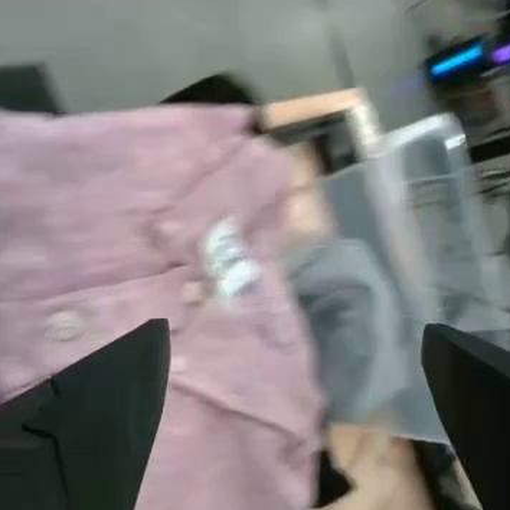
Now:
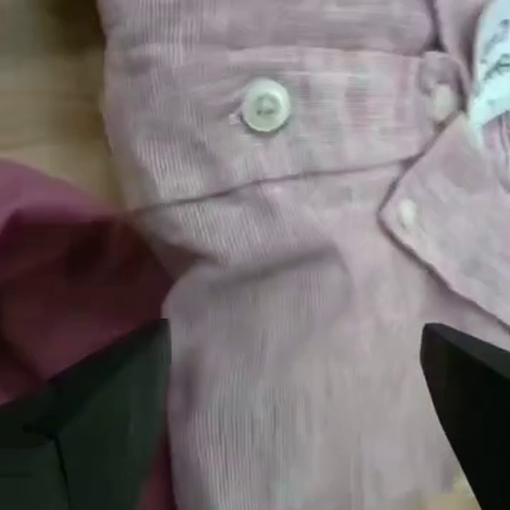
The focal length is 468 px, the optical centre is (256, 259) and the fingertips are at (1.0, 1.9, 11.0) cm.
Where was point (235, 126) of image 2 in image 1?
[49, 339]
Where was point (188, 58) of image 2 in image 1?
[16, 308]
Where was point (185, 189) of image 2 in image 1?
[19, 380]
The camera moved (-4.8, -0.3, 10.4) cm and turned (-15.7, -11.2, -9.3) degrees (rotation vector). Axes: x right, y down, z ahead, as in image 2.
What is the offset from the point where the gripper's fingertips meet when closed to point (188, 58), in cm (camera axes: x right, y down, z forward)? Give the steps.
Match in image 1: (16, 308)
Lens distortion: small
With the camera's turn undone = (16, 308) rotated by (15.7, 11.2, 9.3) degrees = (125, 150)
Shift in y = 150 - 58 = 92 px
Pixels from centre = 150 - 259 = -109 px
Depth = (focal length * move down - pixels from centre * move ahead) / shift = (468 * (-0.3) - (-109) * 10.4) / 92 = (-140.4 - (-1133.6)) / 92 = 993.2 / 92 = 10.8 cm
Right of the camera = (x - centre x) * depth / focal length = (188 - 256) * 10.8 / 468 = -1.6 cm
Down from the camera = (y - centre y) * depth / focal length = (58 - 259) * 10.8 / 468 = -4.6 cm
Offset = (right, down, depth) - fingertips = (-1.6, -4.6, 10.8) - (1.0, 1.9, 11.0) = (-2.6, -6.5, -0.2) cm
Between the fingers? no
